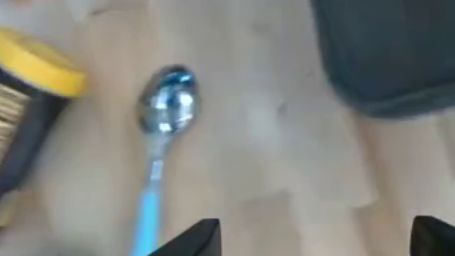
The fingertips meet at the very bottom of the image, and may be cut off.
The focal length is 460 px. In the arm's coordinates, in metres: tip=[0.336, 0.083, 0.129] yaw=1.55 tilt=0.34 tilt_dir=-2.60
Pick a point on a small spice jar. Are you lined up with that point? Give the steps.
Small spice jar: at (21, 84)
Going straight down, the gripper lands at: (350, 181)
Error right in the image ≈ -0.147 m
Error up in the image ≈ 0.049 m
Image right, in the arm's axes = (cos(yaw), sin(yaw)) = (cos(1.55), sin(1.55)) = (0.021, 1.000)
Image up, in the arm's axes = (-sin(yaw), cos(yaw)) = (-1.000, 0.021)
Move = error right × image right + error up × image up = -0.147 × (0.021, 1.000) + 0.049 × (-1.000, 0.021) = (-0.052, -0.146) m
New position = tip + move = (0.336, 0.083) + (-0.052, -0.146) = (0.284, -0.063) m
Distance to move = √((-0.052)² + (-0.146)²) = 0.155 m
Lined up (within 0.02 m)? 0.155 ≥ 0.02, so no
